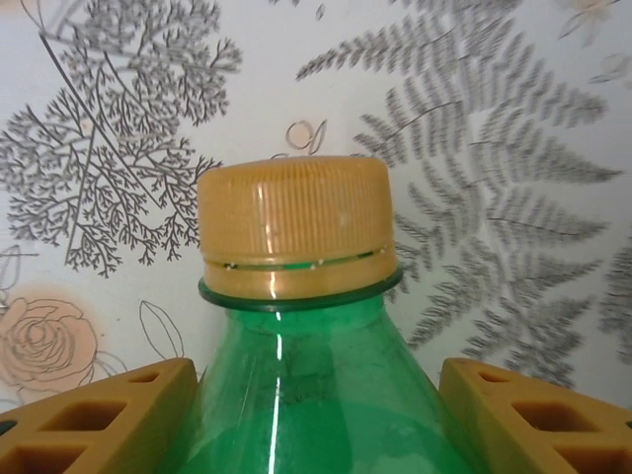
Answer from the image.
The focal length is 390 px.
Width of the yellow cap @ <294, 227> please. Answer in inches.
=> 1.0
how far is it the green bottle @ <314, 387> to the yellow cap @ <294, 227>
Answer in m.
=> 0.028
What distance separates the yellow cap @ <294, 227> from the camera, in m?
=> 0.070
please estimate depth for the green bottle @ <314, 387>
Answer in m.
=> 0.068
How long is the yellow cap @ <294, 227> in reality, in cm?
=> 4.0
